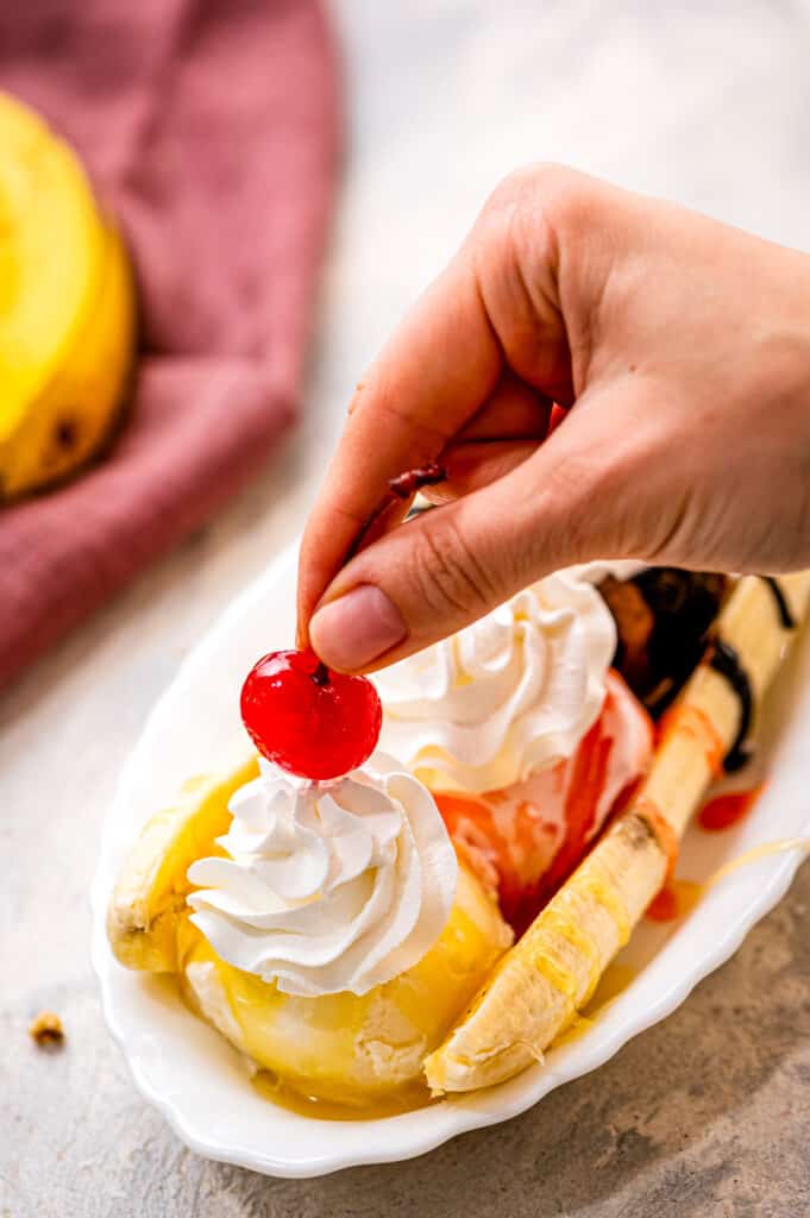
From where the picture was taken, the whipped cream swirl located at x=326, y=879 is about 339 mm away.
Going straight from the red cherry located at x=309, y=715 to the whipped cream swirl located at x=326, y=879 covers 30 mm.
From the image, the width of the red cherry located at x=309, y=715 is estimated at 24 mm.
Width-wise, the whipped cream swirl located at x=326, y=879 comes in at 46 mm.
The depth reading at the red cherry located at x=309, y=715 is 328 mm.
